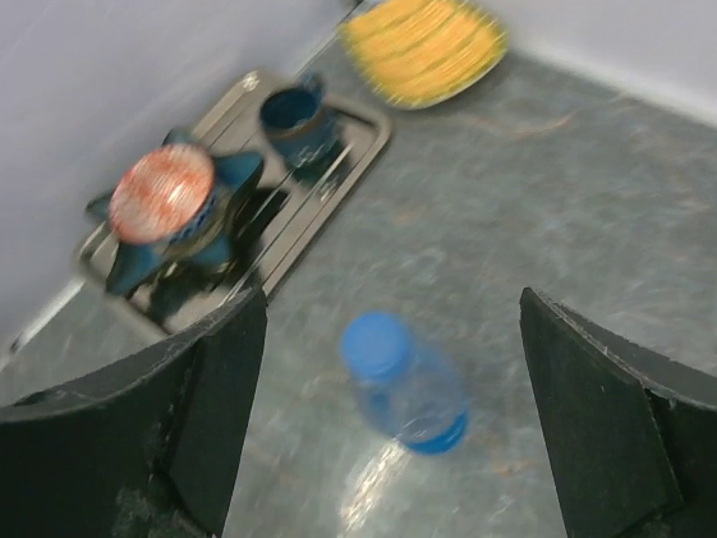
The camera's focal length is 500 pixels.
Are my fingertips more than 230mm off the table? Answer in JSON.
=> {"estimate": true}
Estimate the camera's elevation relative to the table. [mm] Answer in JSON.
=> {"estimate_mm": 447}
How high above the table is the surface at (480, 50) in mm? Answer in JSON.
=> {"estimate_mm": 23}
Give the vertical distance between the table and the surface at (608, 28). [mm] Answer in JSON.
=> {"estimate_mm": 48}
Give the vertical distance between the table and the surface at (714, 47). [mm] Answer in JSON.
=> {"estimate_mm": 62}
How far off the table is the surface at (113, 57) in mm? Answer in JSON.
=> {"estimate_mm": 133}
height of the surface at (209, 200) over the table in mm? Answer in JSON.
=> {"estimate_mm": 60}
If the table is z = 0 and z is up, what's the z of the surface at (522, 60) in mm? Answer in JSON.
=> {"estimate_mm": 0}
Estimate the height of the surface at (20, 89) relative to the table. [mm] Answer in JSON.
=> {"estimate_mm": 167}
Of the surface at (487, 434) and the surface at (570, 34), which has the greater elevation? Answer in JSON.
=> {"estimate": "surface at (570, 34)"}
